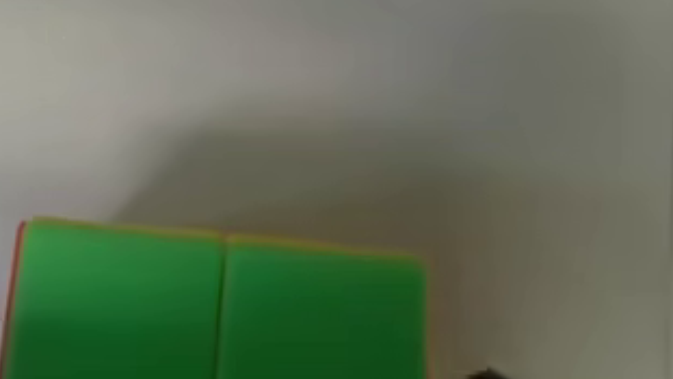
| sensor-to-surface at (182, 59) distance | 6.0 inches |
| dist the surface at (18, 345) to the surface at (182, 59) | 3.2 inches |
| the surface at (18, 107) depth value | 5.6 inches |
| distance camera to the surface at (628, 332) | 6.5 inches |
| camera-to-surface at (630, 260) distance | 6.6 inches |
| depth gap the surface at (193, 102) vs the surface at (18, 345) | 2.6 inches |
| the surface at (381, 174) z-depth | 6.3 inches |
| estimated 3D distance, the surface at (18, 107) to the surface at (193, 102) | 1.5 inches |
